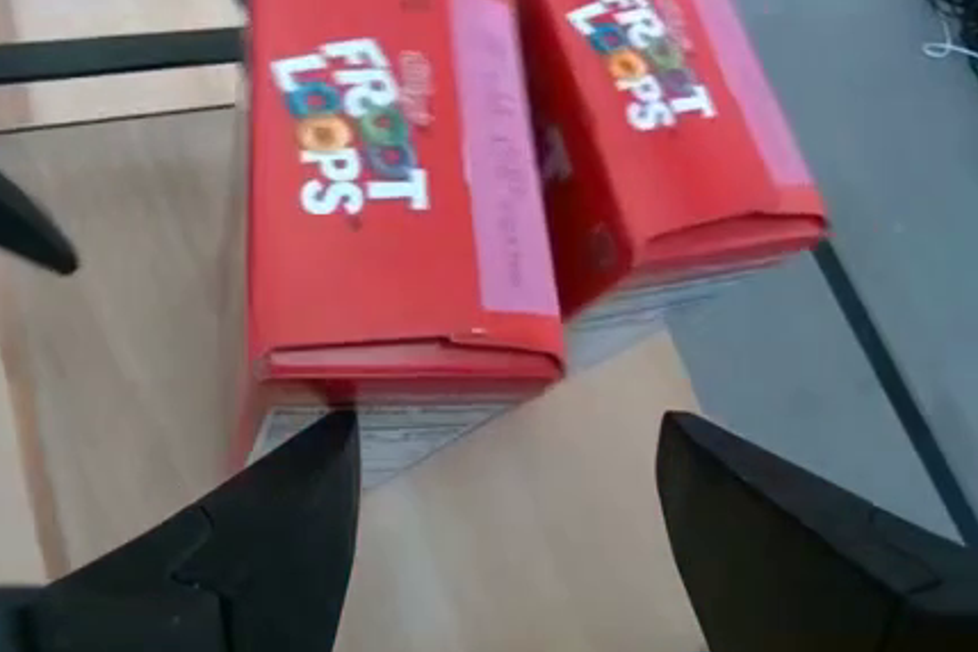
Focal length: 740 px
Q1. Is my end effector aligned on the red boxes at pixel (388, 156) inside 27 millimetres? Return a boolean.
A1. False

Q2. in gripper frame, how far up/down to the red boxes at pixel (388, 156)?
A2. Up by 41 millimetres

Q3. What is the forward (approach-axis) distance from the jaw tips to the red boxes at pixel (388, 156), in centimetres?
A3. 1 centimetre

